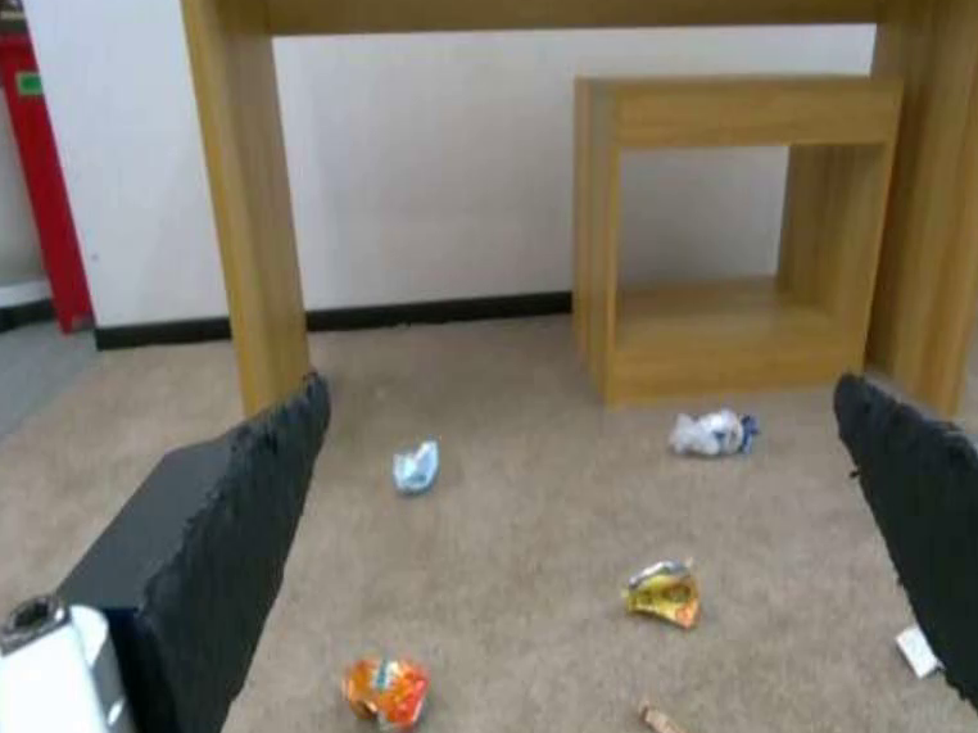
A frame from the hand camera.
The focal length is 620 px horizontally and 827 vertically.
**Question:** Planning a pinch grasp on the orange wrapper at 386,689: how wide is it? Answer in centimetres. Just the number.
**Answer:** 8.6

